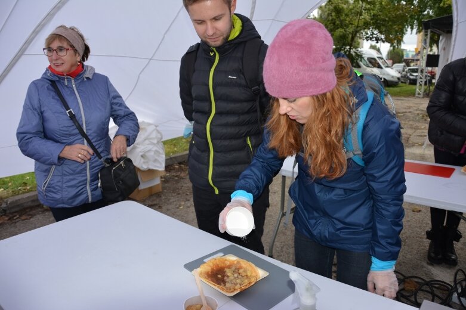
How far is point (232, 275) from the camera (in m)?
1.224
